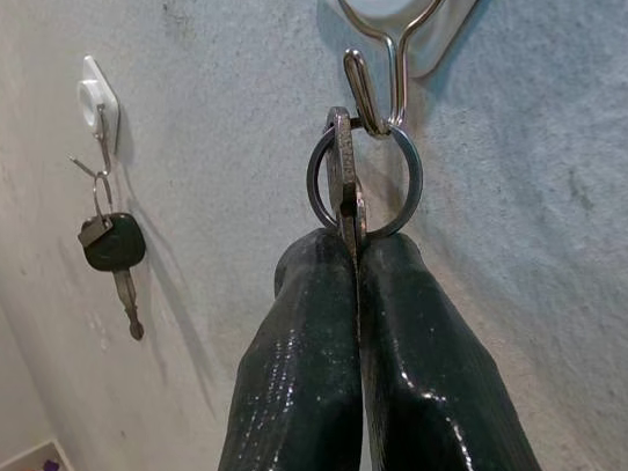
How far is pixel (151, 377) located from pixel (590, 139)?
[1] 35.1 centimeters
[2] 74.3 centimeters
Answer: [1]
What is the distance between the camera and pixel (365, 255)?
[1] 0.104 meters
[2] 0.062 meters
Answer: [1]
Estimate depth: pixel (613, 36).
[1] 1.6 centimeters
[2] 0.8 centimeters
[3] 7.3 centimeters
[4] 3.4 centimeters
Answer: [3]
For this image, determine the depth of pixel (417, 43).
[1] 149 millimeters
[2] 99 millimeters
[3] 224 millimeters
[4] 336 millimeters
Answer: [2]
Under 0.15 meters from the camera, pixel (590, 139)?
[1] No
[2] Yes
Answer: [2]
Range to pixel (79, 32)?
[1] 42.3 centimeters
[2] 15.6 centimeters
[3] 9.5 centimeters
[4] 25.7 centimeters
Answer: [4]
